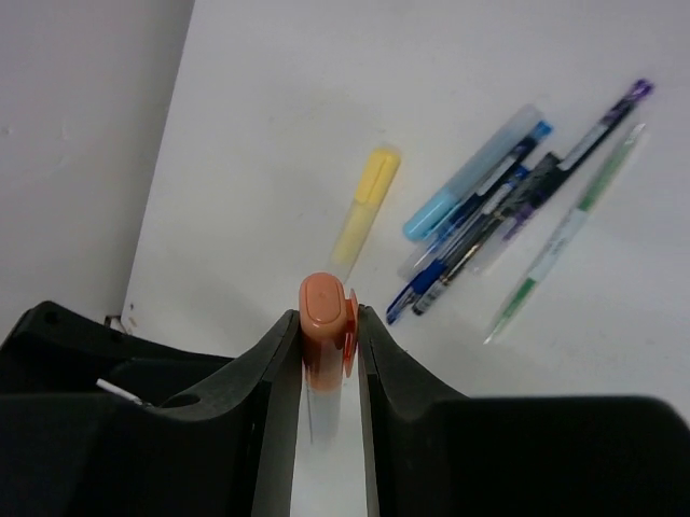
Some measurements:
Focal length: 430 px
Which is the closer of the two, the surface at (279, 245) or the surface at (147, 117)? the surface at (279, 245)
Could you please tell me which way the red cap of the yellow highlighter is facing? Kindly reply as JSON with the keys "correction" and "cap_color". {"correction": "The yellow highlighter's cap is not red; it is yellow and faces the top of the photo.", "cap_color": "yellow"}
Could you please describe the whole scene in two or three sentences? The view looks down on a white surface, with the dark fingers of a gripper reaching in from the bottom around an orange-capped marker. A yellow highlighter lies just beyond it, and to the right is a cluster of pens with a light blue marker, along with a slim green and clear pen. The surface is otherwise mostly bare, with a pale greyish area beyond its left edge.
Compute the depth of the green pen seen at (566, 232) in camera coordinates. about 24.5 cm
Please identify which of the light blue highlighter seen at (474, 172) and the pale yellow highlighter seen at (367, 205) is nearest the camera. the light blue highlighter
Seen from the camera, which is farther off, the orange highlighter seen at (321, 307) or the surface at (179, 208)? the surface at (179, 208)
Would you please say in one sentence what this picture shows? A black gripper is at an orange-capped marker above a white surface where several other pens and markers lie.
